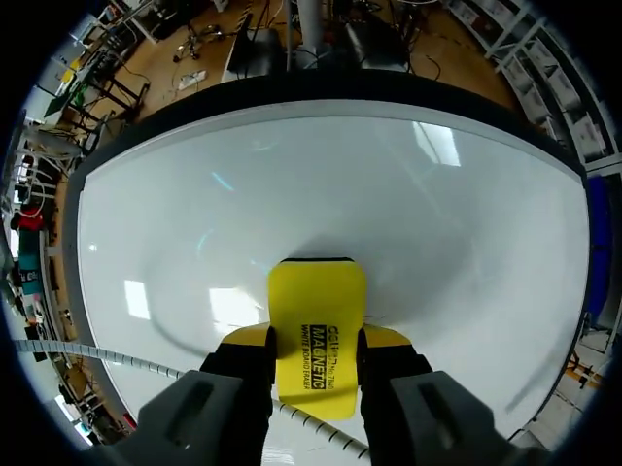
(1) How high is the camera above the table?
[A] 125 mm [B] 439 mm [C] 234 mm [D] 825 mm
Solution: [A]
